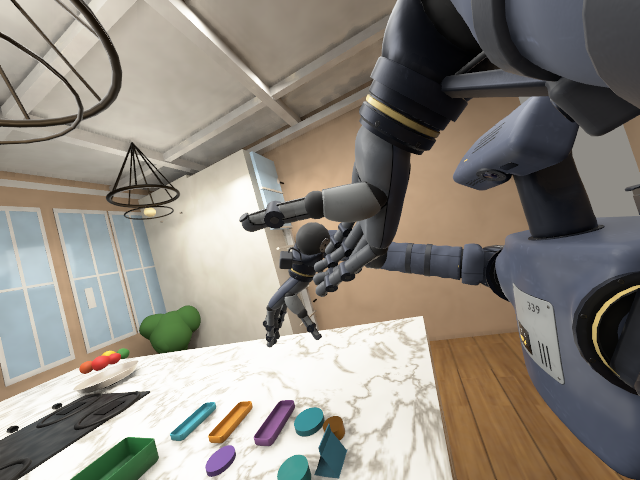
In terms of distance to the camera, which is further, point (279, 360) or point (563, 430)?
point (563, 430)

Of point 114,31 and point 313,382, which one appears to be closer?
point 313,382

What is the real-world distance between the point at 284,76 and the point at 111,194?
1970 millimetres

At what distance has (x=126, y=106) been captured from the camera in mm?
2027

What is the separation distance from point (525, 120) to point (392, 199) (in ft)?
0.816

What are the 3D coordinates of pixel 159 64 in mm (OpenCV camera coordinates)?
(-1217, -1330, 1740)

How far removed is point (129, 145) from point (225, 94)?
1235 mm

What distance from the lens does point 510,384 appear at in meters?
1.653

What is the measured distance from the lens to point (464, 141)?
231.5 centimetres

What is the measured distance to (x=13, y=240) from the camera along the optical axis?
230.5 cm

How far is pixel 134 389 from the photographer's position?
3.413ft

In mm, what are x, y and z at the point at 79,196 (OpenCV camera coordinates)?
(-3030, -548, 2892)

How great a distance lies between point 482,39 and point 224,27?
2218 mm

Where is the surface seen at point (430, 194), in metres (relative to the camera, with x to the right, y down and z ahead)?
(1.180, -0.486, 2.452)

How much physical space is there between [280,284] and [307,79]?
6.936 ft

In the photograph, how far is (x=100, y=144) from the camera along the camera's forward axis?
222.2 centimetres

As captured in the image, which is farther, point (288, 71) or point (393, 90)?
point (288, 71)

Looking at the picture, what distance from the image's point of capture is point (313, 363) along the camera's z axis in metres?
0.809

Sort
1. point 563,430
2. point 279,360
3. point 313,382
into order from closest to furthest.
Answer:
point 313,382 → point 279,360 → point 563,430

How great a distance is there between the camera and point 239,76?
1.891m

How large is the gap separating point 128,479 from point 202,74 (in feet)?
8.039

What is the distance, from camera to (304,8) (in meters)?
1.636

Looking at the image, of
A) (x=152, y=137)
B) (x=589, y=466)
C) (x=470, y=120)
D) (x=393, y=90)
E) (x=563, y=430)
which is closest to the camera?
(x=393, y=90)
